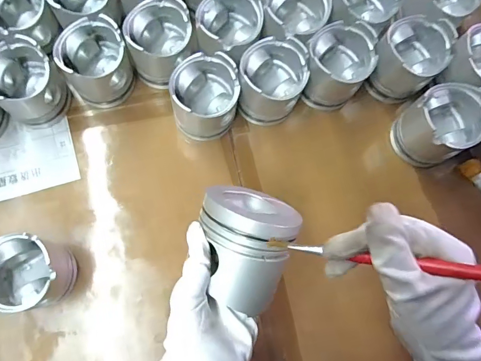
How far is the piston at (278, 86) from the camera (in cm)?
52.1
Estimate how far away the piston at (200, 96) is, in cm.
50.6
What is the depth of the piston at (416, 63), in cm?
53.2
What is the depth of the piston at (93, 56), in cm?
52.9
